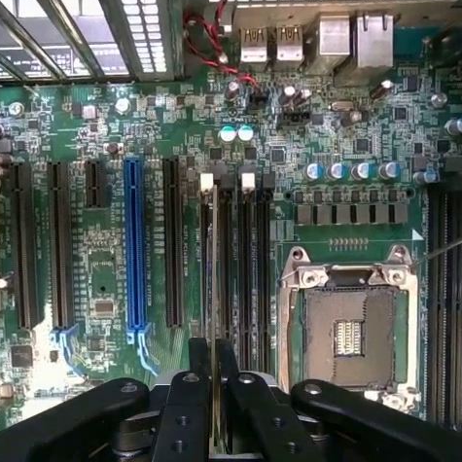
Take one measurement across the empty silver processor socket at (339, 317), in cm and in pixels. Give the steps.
Physical size ≈ 7.6 cm
Edge pixels: (280, 317), (418, 317)
Size in the image = 418 − 280 = 138 px
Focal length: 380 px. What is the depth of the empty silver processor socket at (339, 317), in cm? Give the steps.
Depth = focal length × physical size ÷ size in the image = 380 × 7.6 ÷ 138 = 20.9 cm
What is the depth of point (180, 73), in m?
0.197
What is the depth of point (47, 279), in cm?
21.0
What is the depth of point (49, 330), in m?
0.212
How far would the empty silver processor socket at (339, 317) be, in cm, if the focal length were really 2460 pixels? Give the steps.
Depth = focal length × physical size ÷ size in the image = 2460 × 7.6 ÷ 138 = 135.5 cm
